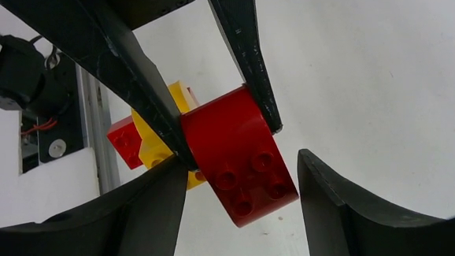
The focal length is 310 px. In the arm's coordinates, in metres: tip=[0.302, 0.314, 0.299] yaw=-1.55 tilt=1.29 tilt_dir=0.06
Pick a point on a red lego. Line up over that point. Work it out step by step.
Red lego: at (228, 135)
Where the gripper would land: (242, 157)
Error right in the image ≈ -0.001 m
Error up in the image ≈ 0.001 m
Image right, in the arm's axes = (cos(yaw), sin(yaw)) = (cos(-1.55), sin(-1.55)) = (0.021, -1.000)
Image up, in the arm's axes = (-sin(yaw), cos(yaw)) = (1.000, 0.021)
Move = error right × image right + error up × image up = -0.001 × (0.021, -1.000) + 0.001 × (1.000, 0.021) = (0.001, 0.001) m
New position = tip + move = (0.302, 0.314) + (0.001, 0.001) = (0.303, 0.315) m
Distance to move = √(0.001² + 0.001²) = 0.001 m
Lined up before the move (within 0.02 m)? 0.001 < 0.02, so yes
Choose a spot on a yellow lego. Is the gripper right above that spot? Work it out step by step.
Yellow lego: at (154, 150)
Where the gripper would land: (242, 157)
Error right in the image ≈ -0.047 m
Error up in the image ≈ 0.006 m
Image right, in the arm's axes = (cos(yaw), sin(yaw)) = (cos(-1.55), sin(-1.55)) = (0.021, -1.000)
Image up, in the arm's axes = (-sin(yaw), cos(yaw)) = (1.000, 0.021)
Move = error right × image right + error up × image up = -0.047 × (0.021, -1.000) + 0.006 × (1.000, 0.021) = (0.005, 0.047) m
New position = tip + move = (0.302, 0.314) + (0.005, 0.047) = (0.307, 0.361) m
Distance to move = √(0.005² + 0.047²) = 0.047 m
Lined up (within 0.02 m)? 0.047 ≥ 0.02, so no
